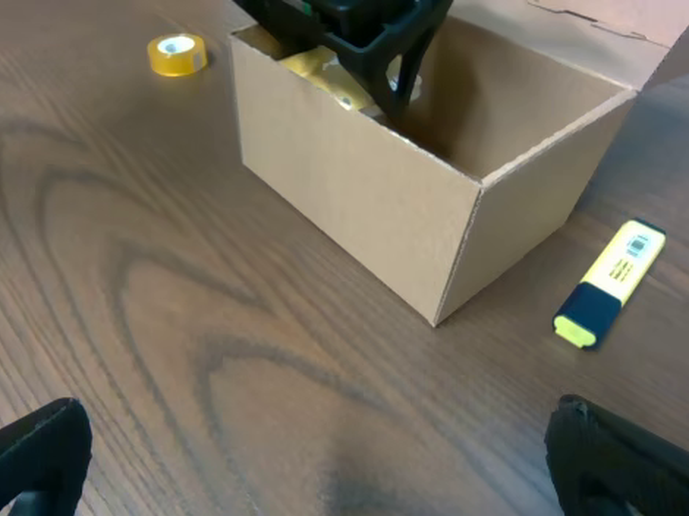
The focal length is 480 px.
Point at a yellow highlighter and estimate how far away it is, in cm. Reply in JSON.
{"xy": [588, 312], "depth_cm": 25.4}
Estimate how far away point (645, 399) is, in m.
0.24
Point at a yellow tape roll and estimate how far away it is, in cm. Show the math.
Pixel: (175, 50)
Edges: (150, 58), (205, 52)
Size in the image = √((205 − 150)² + (58 − 52)²) = 55 px
True size ≈ 5.3 cm
Depth = focal length × true size / size in the image = 480 × 5.3 / 55 = 46.3 cm
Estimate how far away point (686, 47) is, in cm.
24.8
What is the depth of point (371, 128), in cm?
22.8
